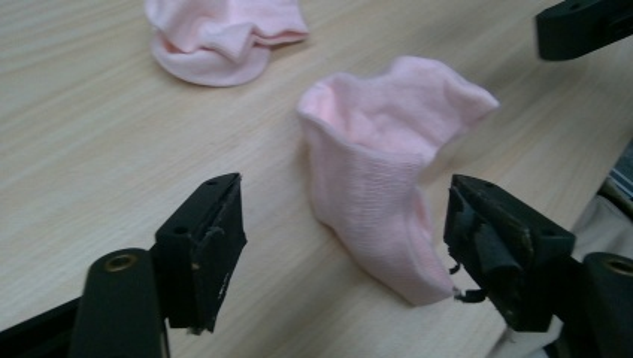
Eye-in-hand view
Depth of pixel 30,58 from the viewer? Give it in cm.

17.3 centimeters

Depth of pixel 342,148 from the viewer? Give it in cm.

12.6 centimeters

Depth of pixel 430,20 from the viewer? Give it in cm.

23.5 centimeters

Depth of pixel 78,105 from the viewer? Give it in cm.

16.4 centimeters

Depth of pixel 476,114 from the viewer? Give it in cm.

14.2 centimeters

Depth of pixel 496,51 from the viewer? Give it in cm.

22.8 centimeters

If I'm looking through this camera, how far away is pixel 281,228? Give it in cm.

14.9 centimeters

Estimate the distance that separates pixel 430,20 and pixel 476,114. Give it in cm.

12.8 centimeters

